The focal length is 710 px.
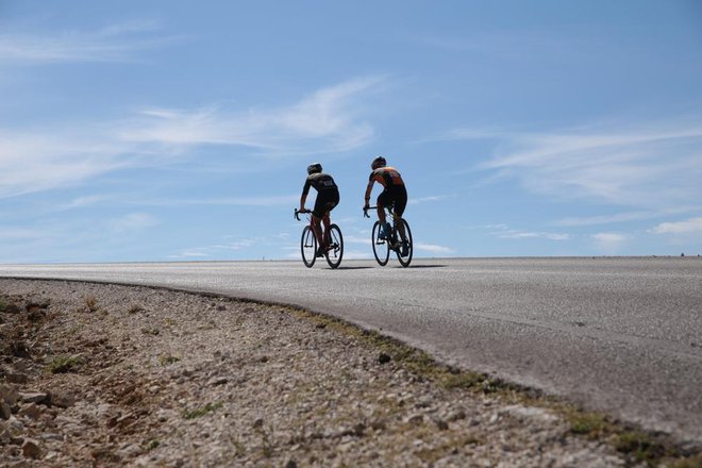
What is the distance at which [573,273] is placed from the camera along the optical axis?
1049cm

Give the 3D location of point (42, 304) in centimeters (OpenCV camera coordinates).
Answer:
(-530, 121, 1217)

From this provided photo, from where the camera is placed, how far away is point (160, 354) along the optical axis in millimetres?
7176

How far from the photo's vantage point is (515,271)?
11.5 metres

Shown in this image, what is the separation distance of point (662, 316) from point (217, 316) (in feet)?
16.5

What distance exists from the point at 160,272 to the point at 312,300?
10.3 m

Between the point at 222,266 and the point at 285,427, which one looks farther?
the point at 222,266

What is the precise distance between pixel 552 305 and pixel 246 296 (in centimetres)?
448

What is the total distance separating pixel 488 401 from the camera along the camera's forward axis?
158 inches

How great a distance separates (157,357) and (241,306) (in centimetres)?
221

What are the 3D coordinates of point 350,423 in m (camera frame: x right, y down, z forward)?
(0.00, 1.08, 4.05)

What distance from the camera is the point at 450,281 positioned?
10320mm

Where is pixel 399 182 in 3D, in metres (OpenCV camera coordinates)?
(1.05, -1.12, 15.41)

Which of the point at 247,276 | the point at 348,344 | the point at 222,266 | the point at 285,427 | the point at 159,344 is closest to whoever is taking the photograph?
the point at 285,427

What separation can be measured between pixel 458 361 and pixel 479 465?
1.77m

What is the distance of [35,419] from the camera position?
5.93 metres

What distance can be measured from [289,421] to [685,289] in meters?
5.42

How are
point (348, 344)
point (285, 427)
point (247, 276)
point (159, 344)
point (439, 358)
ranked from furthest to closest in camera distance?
point (247, 276)
point (159, 344)
point (348, 344)
point (439, 358)
point (285, 427)

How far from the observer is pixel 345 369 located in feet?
16.9

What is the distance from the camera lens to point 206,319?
8.61m

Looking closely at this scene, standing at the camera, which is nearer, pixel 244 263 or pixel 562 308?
pixel 562 308

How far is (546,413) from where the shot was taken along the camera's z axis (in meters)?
3.67
